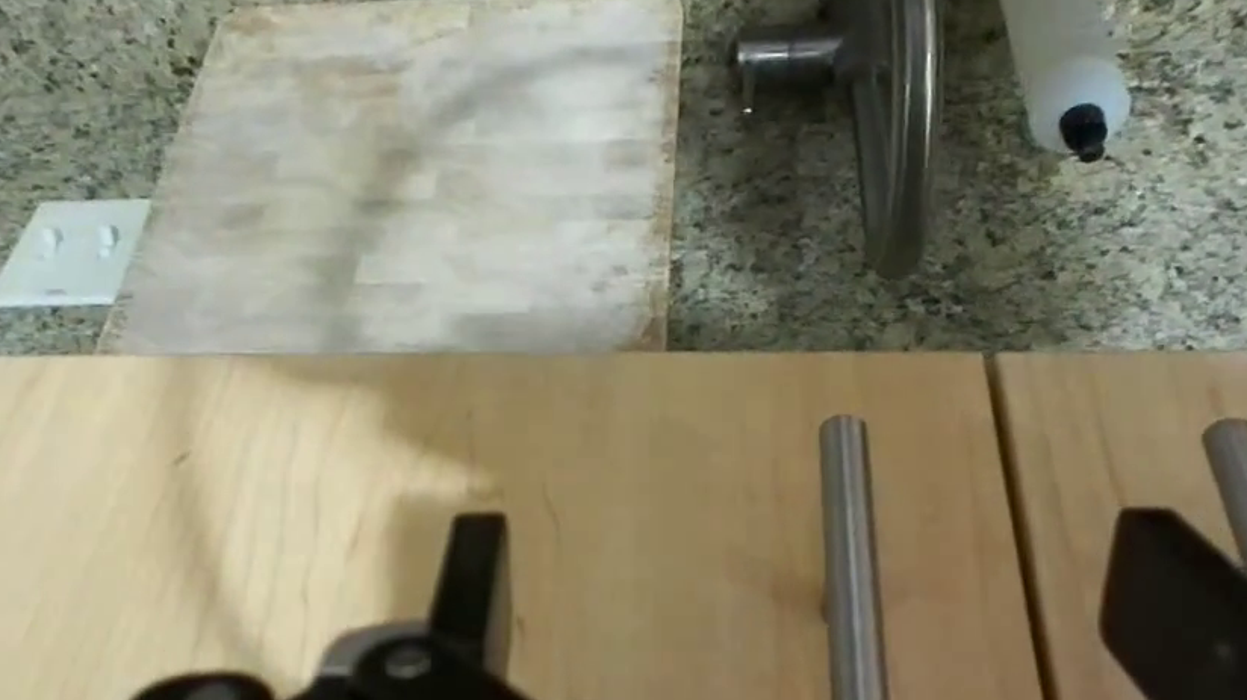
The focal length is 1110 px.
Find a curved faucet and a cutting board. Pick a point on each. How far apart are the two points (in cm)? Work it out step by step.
Curved faucet: at (910, 99), depth ≈ 54.4 cm
Cutting board: at (418, 176), depth ≈ 79.0 cm
Gap across the image ≈ 28.4 cm
Depth gap = 79.0 - 54.4 = 24.6 cm
Distance = sqrt(gap across the image^2 + depth gap^2) = sqrt(28.4^2 + 24.6^2) = 37.6 cm
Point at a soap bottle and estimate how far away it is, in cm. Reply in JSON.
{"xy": [1060, 44], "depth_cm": 74.5}
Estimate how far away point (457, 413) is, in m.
0.328
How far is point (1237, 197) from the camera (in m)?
0.771
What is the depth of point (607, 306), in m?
0.714
